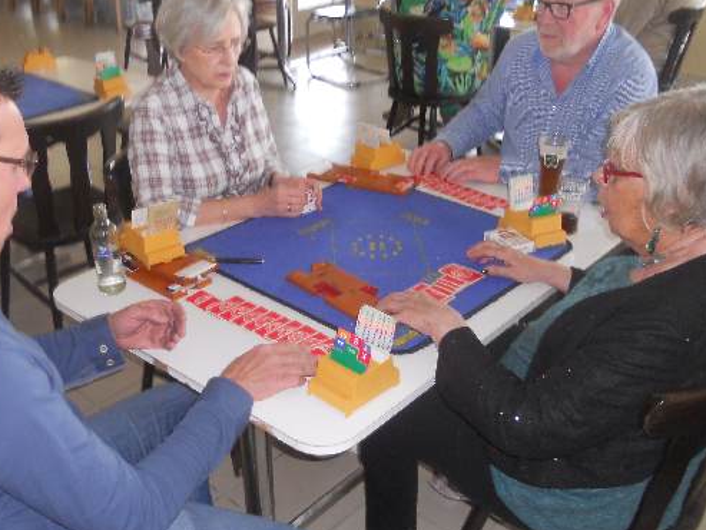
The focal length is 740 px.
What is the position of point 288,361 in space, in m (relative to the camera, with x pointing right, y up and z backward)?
(-0.11, -0.17, -1.29)

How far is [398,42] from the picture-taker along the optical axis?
393 cm

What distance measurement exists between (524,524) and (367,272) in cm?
61

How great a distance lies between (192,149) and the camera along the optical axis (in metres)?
2.08

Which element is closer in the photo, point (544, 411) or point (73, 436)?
point (73, 436)

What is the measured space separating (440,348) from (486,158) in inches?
41.5

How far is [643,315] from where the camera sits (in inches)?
47.2

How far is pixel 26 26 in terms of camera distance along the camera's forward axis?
784 cm

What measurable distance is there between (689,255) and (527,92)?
1.14 meters

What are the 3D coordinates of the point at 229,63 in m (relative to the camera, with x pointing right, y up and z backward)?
(-0.34, 0.55, -2.06)

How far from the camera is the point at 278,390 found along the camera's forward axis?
4.16 feet

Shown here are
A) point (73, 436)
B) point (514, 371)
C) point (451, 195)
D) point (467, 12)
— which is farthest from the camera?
point (467, 12)

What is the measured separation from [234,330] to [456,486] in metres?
0.59

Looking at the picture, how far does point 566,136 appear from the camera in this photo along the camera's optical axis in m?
2.26

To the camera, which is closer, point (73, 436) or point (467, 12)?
point (73, 436)

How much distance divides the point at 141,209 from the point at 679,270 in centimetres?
109

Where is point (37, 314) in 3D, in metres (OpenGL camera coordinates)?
(-1.32, -0.21, -3.02)

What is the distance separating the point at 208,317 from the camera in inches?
59.0

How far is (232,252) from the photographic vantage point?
5.68ft

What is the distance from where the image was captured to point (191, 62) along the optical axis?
2029 millimetres

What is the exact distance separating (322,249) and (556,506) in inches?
29.1

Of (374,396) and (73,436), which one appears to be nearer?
(73,436)

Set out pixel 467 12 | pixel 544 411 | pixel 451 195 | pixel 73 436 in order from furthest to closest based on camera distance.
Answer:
pixel 467 12, pixel 451 195, pixel 544 411, pixel 73 436
